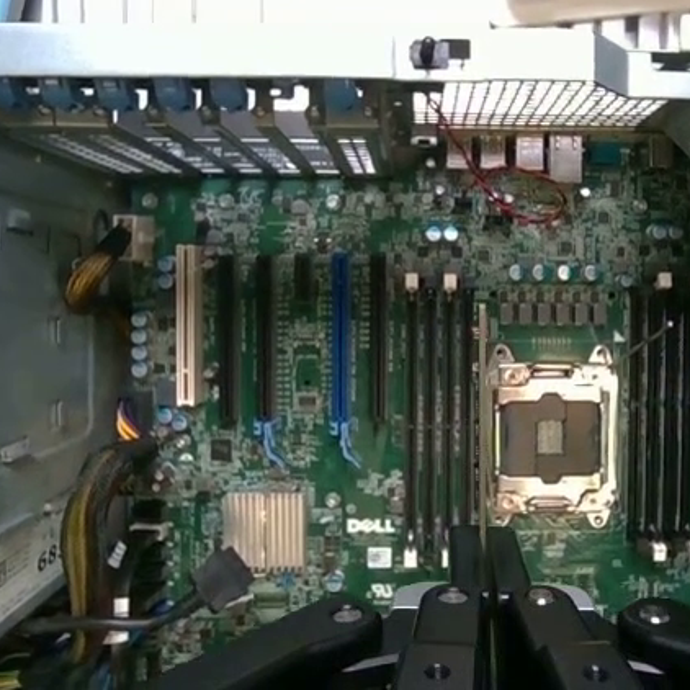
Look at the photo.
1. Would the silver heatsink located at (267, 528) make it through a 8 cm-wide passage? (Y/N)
Y
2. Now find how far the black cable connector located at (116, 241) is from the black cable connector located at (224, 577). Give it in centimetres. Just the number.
16.5
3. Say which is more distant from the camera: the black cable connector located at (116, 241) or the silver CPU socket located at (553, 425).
silver CPU socket
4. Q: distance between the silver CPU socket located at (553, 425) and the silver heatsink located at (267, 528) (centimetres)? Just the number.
16.8
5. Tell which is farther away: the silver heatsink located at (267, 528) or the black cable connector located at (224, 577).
silver heatsink
